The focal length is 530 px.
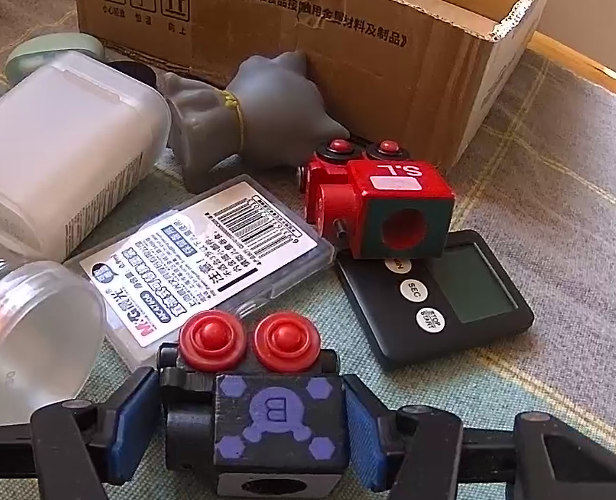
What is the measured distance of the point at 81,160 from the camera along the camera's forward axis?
0.180 metres

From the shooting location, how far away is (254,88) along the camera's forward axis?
0.225 metres

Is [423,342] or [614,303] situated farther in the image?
[614,303]

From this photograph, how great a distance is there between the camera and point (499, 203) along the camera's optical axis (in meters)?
0.256

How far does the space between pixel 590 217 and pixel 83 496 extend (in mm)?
280

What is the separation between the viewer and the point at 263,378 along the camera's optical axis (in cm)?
12.1

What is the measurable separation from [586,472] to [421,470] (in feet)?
0.099

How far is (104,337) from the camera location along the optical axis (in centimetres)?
16.1

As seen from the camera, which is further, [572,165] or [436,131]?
[572,165]

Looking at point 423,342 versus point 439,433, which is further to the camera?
point 423,342

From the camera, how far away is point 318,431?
0.116 metres

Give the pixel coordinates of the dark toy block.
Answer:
[267, 420]

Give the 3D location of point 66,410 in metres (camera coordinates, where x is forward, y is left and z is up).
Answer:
(0.089, 0.044, -0.030)

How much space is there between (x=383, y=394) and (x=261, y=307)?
54 mm

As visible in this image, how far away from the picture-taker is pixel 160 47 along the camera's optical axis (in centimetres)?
29.2

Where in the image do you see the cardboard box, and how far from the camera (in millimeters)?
(304, 1), 231 millimeters

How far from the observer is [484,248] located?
222 mm

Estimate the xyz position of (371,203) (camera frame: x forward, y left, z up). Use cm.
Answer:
(19.0, -2.2, 1.6)

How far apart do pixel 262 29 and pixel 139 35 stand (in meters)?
0.089
